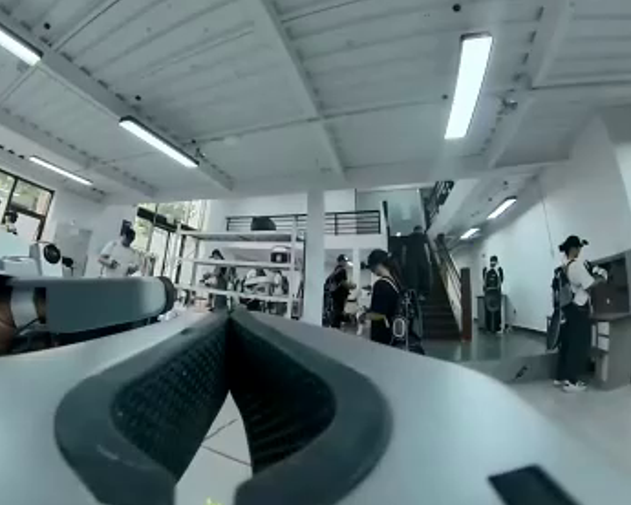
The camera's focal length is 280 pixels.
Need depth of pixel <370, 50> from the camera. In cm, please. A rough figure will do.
Close to 182 centimeters.
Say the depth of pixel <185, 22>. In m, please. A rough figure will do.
Somewhere near 1.35 meters.
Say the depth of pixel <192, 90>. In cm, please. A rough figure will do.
Around 211 centimeters.
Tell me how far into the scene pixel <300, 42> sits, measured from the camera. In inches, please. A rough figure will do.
Pixel <300, 42> sits about 67 inches away.
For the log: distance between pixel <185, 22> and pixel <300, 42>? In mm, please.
Approximately 894 millimeters.
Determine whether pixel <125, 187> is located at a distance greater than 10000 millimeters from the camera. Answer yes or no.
no
